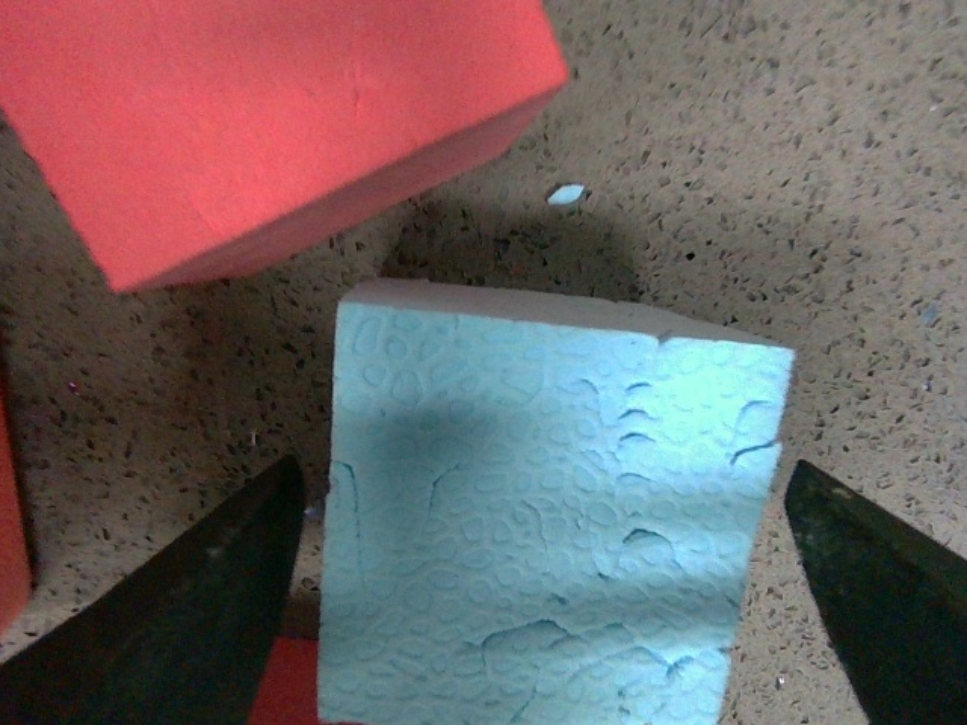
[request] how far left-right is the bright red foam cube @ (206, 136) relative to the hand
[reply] The horizontal offset in the image from the tool tip to the bright red foam cube @ (206, 136) is 1.6 inches left.
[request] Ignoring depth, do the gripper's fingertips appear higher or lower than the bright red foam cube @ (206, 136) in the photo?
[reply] In the photo, the gripper's fingertips appear lower than the bright red foam cube @ (206, 136).
